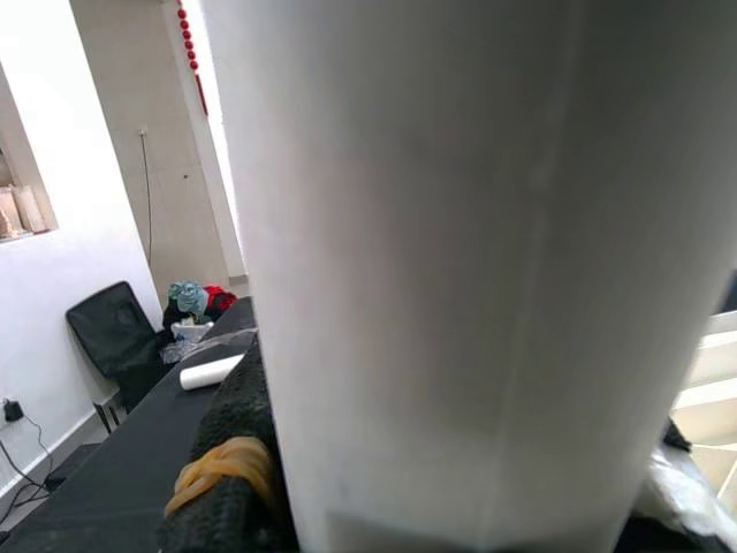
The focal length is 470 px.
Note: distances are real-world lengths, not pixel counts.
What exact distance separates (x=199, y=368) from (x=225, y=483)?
0.605m

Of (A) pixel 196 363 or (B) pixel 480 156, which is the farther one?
(A) pixel 196 363

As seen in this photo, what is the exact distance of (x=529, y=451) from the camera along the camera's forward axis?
52 mm

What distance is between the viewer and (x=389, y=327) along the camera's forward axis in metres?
0.048

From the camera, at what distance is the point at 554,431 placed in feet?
0.167

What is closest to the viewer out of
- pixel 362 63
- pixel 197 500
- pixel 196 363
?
pixel 362 63

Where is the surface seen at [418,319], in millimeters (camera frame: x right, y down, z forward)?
(5, 5, 47)

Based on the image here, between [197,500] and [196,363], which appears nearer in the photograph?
[197,500]

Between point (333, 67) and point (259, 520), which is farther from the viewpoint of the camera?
point (259, 520)

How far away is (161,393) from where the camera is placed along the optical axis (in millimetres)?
612

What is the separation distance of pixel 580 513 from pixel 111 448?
0.558m

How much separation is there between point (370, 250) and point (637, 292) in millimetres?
26

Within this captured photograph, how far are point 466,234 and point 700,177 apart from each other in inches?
0.84

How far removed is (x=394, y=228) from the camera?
0.043 m

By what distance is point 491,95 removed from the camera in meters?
0.039

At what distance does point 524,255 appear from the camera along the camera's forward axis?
4.3cm

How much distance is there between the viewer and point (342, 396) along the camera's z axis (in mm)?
53

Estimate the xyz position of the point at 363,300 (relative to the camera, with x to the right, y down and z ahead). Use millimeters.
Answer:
(-1, 3, 47)

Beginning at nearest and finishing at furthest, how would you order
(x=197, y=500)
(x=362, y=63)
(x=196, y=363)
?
(x=362, y=63) → (x=197, y=500) → (x=196, y=363)

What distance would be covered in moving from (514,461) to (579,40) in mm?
43

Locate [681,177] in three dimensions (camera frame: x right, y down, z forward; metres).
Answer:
(0.027, -0.008, 0.041)

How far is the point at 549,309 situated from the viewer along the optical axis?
0.147 ft

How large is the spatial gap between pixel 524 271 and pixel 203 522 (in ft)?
0.160
